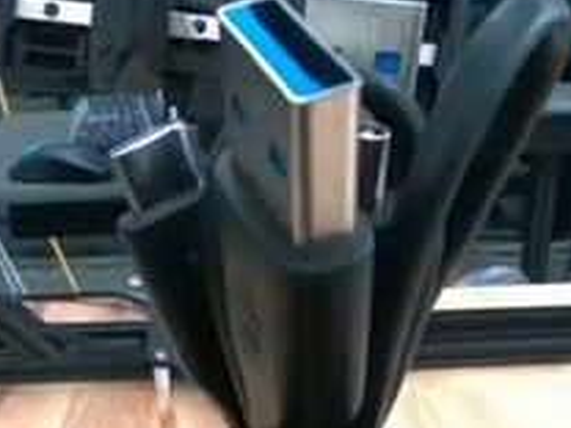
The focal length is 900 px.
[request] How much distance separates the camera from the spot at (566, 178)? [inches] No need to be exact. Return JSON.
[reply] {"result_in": 122}
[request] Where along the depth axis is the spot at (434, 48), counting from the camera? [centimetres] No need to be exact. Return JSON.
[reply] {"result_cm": 38}
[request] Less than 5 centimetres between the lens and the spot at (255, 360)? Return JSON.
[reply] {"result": false}
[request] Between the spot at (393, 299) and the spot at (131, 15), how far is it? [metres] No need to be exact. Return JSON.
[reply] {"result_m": 0.29}
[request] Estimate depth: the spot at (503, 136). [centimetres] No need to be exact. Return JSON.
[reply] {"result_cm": 9}
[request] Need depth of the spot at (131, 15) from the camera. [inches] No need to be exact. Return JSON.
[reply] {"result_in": 14}
